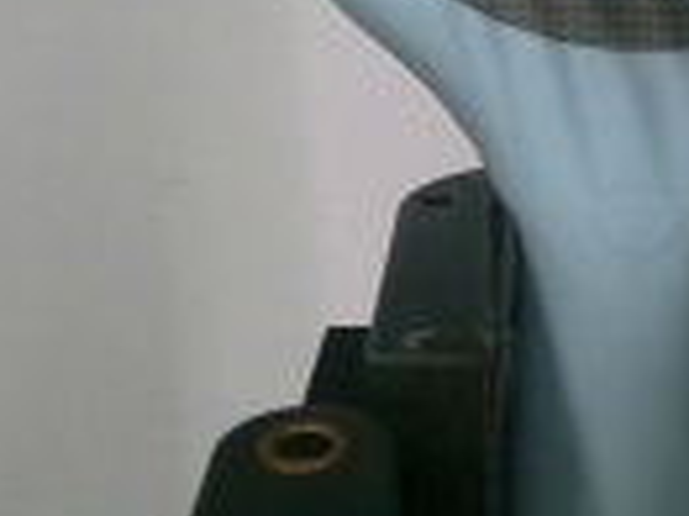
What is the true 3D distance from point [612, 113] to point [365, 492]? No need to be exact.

~4 centimeters

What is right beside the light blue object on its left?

A dark, blocky part with a rounded top is right beside it.

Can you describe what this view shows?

A smooth, light blue object that widens toward the top fills the right side, with part of a grey, textured patch at the top edge. Dark, blocky parts rise from the bottom, one of them with a round, metal-rimmed hole. Behind them is a plain, pale surface.

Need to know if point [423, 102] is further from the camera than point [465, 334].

yes

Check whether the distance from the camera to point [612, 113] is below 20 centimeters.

yes

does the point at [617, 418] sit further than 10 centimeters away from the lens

no

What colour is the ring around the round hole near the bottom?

The ring is a brassy gold-brown.

